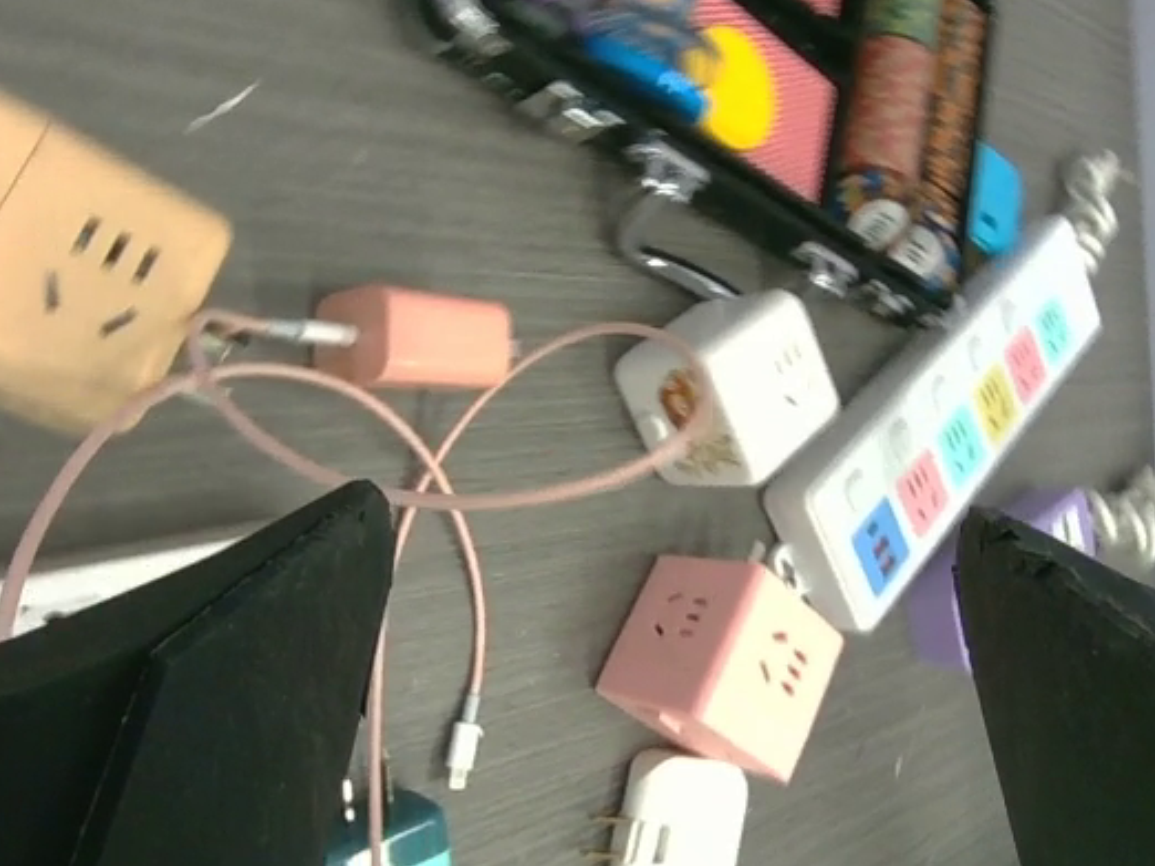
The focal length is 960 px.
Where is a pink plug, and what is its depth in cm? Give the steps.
Position in the image: (430, 337)
Opposite edges: (411, 387), (414, 290)
Size in pixels = √((414 - 411)² + (387 - 290)²) = 97 px
Physical size ≈ 2.8 cm
Distance = focal length × physical size / size in pixels = 960 × 2.8 / 97 = 27.7 cm
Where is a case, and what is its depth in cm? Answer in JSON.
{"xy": [560, 96], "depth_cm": 32.2}
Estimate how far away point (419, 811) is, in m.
0.288
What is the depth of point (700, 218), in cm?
40.9
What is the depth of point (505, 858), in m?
0.330
